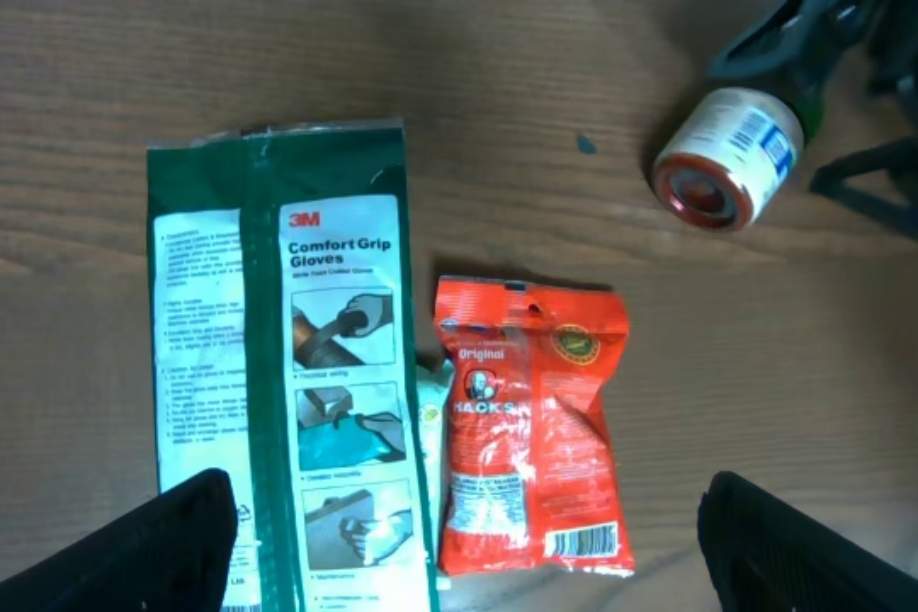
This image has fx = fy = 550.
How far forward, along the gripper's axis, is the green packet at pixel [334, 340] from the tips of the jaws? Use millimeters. About 164 mm
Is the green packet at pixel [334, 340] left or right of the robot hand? Left
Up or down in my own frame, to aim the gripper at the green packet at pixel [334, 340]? Down
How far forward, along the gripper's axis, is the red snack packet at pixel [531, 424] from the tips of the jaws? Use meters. About 0.165 m
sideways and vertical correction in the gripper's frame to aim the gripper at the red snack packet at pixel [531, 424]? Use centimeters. Right 3.5 cm, then down 11.2 cm
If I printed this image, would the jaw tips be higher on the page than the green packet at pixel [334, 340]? No
